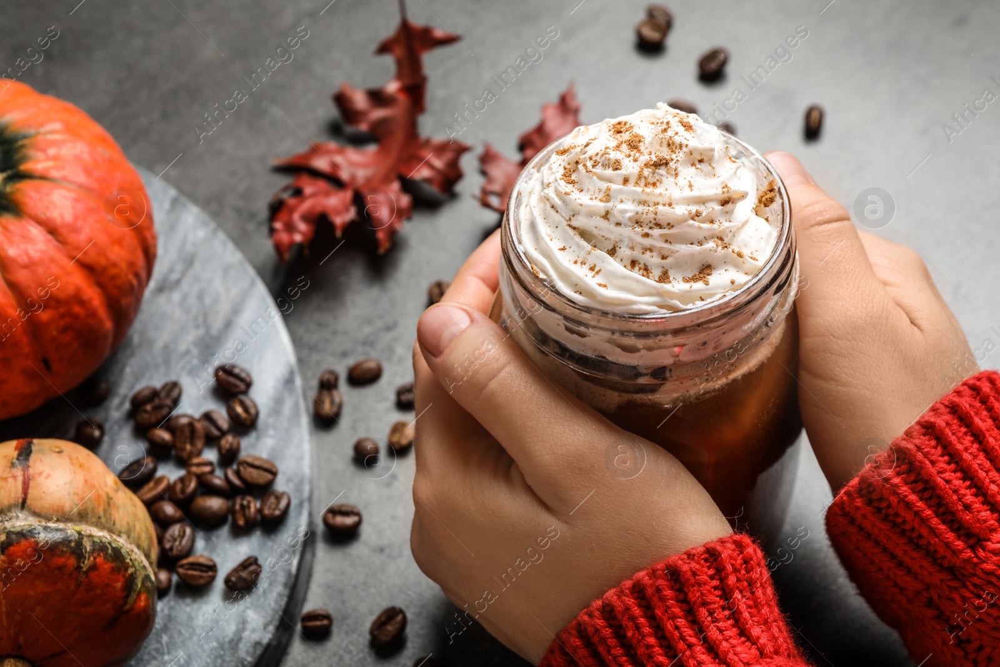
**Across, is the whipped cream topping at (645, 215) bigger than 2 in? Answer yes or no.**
yes

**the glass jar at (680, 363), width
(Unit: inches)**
approximately 3.1 in

